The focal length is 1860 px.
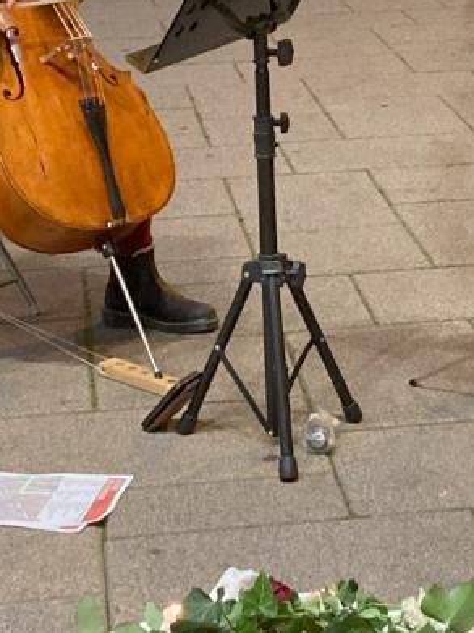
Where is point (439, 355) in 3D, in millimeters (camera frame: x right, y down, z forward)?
(479, 92, 4411)

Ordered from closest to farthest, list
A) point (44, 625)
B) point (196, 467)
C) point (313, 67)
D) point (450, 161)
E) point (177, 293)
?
point (44, 625) < point (196, 467) < point (177, 293) < point (450, 161) < point (313, 67)

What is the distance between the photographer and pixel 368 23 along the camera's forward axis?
789 centimetres

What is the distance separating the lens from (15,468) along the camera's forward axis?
3929 millimetres

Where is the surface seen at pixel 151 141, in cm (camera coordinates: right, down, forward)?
(-20, -40, 426)

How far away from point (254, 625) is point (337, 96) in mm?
3947

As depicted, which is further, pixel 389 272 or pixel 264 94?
pixel 389 272

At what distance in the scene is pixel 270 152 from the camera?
3.75 metres

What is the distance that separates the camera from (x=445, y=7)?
26.7 feet

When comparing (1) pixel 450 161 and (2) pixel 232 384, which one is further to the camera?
(1) pixel 450 161

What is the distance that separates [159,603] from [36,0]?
4.32 ft

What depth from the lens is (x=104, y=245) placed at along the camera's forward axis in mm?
4238

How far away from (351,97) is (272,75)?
1.34ft

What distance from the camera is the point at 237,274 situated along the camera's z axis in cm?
500

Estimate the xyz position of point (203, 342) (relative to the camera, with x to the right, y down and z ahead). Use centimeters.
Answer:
(-8, 6, 457)

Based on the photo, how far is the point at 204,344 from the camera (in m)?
4.56

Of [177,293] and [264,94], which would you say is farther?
[177,293]

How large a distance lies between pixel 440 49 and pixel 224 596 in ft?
14.8

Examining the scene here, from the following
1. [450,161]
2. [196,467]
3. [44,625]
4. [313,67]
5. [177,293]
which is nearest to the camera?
[44,625]

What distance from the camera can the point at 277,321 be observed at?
12.6ft

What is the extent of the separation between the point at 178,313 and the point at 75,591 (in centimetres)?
133

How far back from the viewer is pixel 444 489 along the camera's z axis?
3.73 m

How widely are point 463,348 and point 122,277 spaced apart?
2.72 ft
